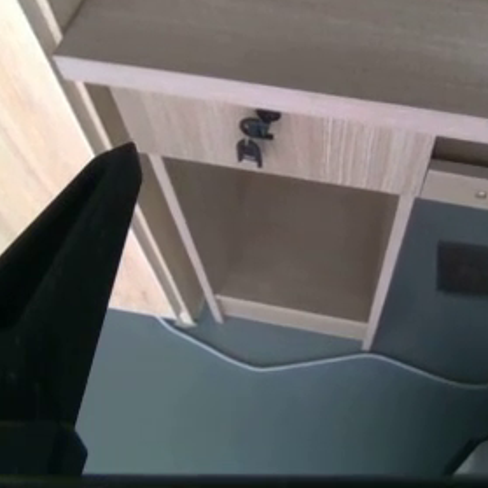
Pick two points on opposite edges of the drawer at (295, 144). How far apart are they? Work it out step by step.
True size ≈ 28.9 cm
Endpoints: (122, 117), (426, 165)
Size in the image = √((426 − 122)² + (165 − 117)²) = 308 px
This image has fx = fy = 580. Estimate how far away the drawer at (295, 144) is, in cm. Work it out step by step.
Depth = focal length × true size ÷ size in the image = 580 × 28.9 ÷ 308 = 54.4 cm
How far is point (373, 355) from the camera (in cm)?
106.2
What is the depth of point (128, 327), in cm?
108.7
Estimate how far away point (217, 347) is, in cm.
106.9
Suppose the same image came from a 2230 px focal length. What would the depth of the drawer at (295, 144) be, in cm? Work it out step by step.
Depth = focal length × true size ÷ size in the image = 2230 × 28.9 ÷ 308 = 209.2 cm
